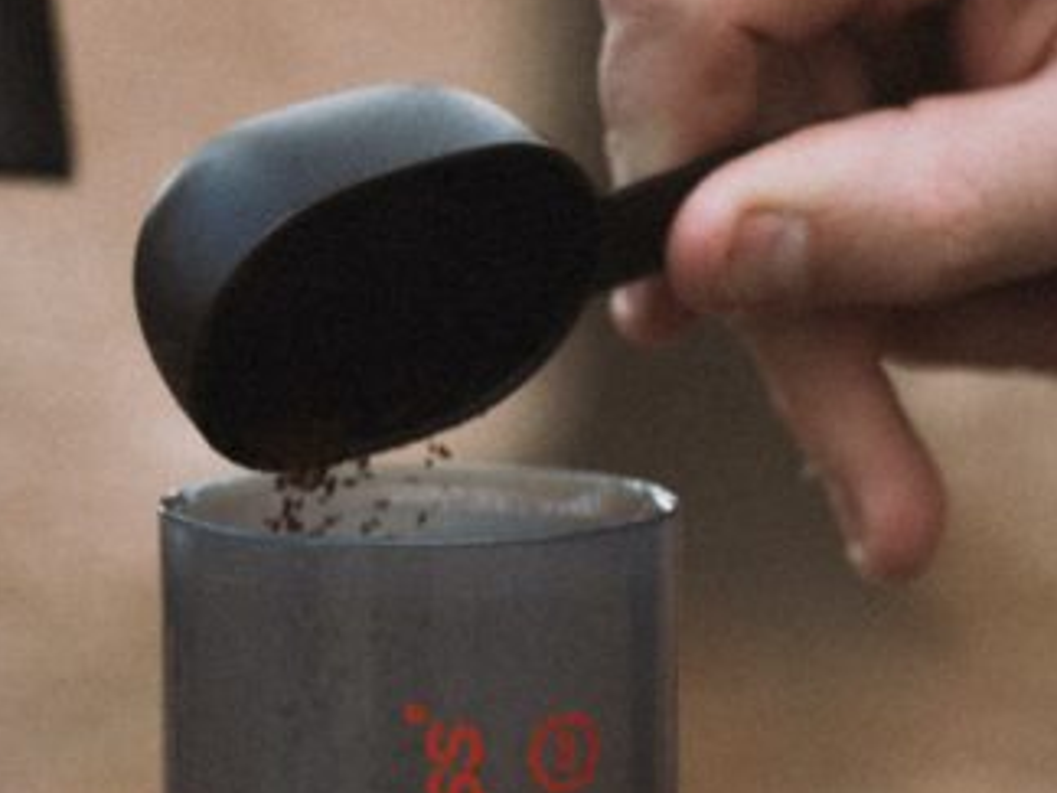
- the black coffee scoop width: 0.045 m
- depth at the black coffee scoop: 0.817 m
